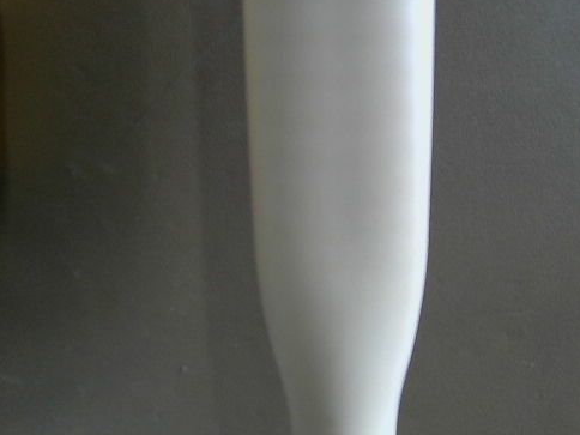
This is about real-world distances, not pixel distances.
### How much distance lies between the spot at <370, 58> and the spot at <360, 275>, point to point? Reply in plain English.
The spot at <370, 58> and the spot at <360, 275> sit about 0.041 m from each other.

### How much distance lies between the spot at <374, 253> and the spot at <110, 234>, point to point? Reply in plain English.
The spot at <374, 253> and the spot at <110, 234> sit about 0.135 m from each other.

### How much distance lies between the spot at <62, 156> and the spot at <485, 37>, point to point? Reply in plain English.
The spot at <62, 156> and the spot at <485, 37> sit about 0.159 m from each other.

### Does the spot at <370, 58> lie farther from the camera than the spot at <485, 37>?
no

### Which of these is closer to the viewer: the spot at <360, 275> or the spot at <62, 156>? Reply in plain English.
Of the spot at <360, 275> and the spot at <62, 156>, the one in front from the camera's view is the spot at <360, 275>.

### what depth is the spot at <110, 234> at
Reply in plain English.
Along the camera's viewing axis, the spot at <110, 234> is 0.212 m out.

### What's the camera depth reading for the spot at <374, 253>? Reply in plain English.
The distance from the camera to the spot at <374, 253> comes out to 0.108 m.

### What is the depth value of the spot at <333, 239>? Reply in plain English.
The distance from the camera to the spot at <333, 239> comes out to 0.107 m.

